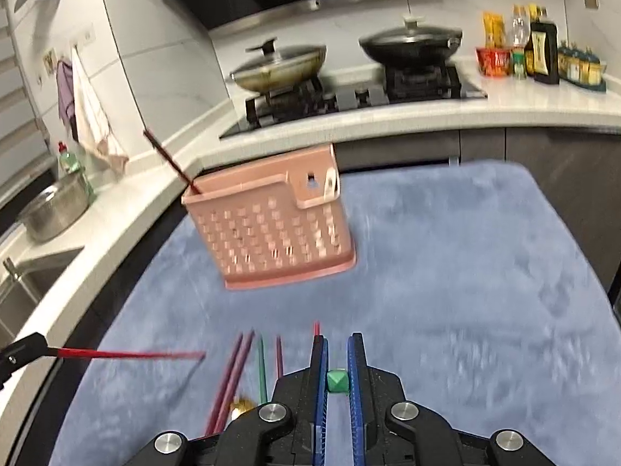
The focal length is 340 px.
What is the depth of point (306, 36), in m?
1.084
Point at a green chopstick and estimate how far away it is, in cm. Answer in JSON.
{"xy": [262, 370], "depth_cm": 34.1}
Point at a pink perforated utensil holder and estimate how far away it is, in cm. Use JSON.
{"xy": [268, 220], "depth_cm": 38.3}
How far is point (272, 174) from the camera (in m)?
0.406
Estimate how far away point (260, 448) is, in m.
0.064
